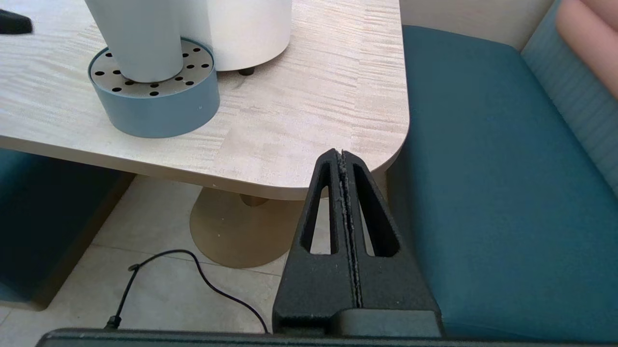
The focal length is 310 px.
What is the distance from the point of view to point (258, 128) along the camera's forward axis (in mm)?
325

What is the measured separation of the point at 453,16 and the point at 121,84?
135.6 centimetres

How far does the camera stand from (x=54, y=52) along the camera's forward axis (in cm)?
39.3

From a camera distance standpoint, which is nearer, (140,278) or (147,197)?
(140,278)

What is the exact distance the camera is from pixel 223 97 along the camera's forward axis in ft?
1.173

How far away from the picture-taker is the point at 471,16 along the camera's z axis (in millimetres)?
1241

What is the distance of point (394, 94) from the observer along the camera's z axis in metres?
0.376

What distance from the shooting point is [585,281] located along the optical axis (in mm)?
556

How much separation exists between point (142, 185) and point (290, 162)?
97.1cm

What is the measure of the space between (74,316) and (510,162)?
1.167m

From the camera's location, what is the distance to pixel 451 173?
0.695 metres

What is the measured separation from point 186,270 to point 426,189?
703 millimetres

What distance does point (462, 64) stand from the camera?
1021 millimetres

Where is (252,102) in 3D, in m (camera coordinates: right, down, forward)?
(-0.067, -0.084, 0.354)

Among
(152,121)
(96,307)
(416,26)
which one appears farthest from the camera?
(416,26)

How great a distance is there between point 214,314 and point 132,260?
301 millimetres

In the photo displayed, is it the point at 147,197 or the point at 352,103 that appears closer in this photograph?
the point at 352,103

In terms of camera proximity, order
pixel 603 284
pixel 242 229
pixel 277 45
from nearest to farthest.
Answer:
pixel 277 45
pixel 603 284
pixel 242 229

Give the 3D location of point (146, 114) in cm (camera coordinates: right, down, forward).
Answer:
(-15.1, -5.6, 28.2)

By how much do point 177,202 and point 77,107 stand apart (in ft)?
2.482

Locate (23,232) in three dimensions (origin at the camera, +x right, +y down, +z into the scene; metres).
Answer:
(-0.630, 0.124, 0.671)

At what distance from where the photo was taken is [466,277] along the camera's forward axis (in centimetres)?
54.0

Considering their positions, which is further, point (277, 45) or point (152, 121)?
point (277, 45)
